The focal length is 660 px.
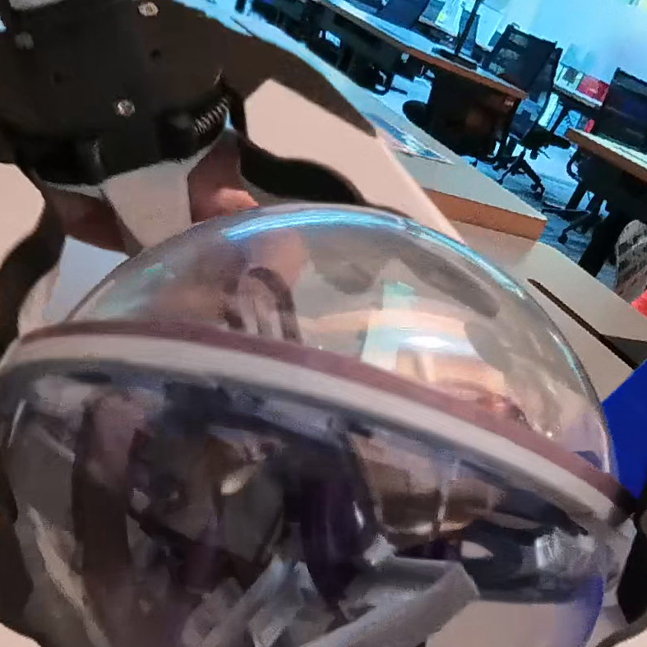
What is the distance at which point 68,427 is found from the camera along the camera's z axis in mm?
121

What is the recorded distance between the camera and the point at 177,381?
0.356 ft

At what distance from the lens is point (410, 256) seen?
140 mm

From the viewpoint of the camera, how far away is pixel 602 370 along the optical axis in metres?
0.618

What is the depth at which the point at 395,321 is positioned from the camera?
126 mm

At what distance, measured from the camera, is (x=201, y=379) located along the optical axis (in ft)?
0.349

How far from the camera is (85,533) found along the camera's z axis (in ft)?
0.396
